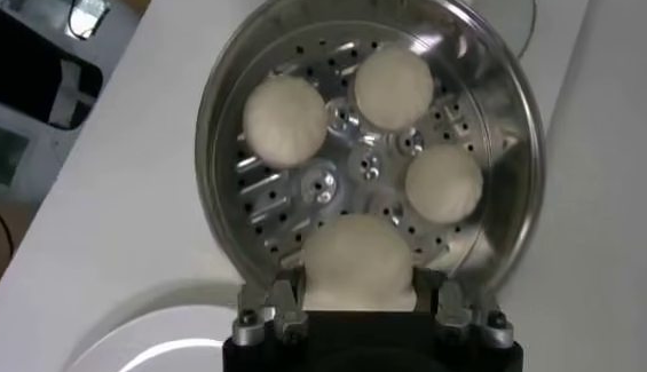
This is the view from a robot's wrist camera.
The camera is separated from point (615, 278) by 592 millimetres.
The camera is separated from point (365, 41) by 378 millimetres.
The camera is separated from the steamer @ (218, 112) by 302 millimetres.
